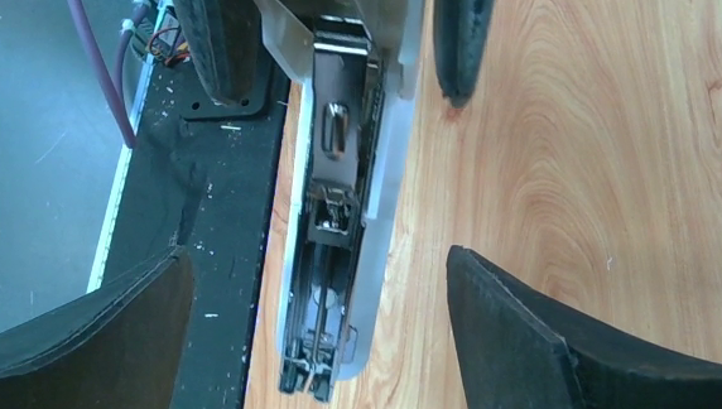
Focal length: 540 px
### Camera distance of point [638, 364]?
7 centimetres

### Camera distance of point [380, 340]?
31 centimetres

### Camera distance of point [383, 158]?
13 centimetres

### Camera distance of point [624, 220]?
30 centimetres

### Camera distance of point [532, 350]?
9 centimetres

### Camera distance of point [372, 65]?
11 centimetres

